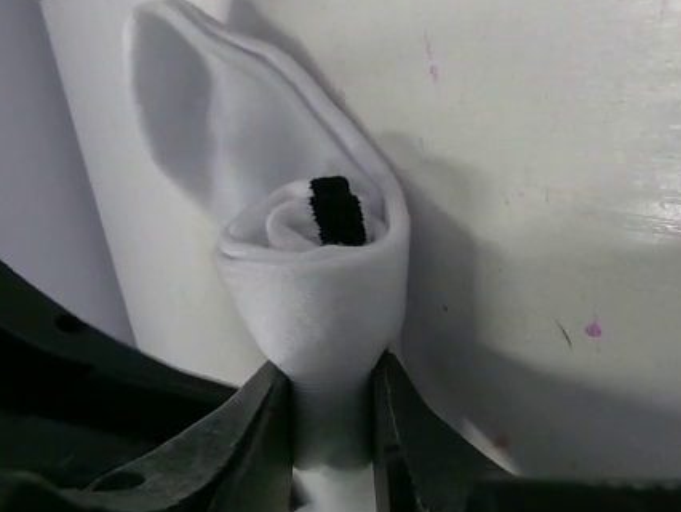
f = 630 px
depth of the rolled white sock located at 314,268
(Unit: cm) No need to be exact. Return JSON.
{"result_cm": 12}
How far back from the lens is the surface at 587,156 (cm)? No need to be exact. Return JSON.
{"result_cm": 9}
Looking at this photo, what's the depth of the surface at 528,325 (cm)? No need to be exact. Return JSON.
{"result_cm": 11}
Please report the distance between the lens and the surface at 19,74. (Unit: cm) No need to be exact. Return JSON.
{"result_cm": 63}
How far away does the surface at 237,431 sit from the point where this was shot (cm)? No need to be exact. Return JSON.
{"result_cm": 10}
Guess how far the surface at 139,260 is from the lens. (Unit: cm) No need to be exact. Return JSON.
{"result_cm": 50}
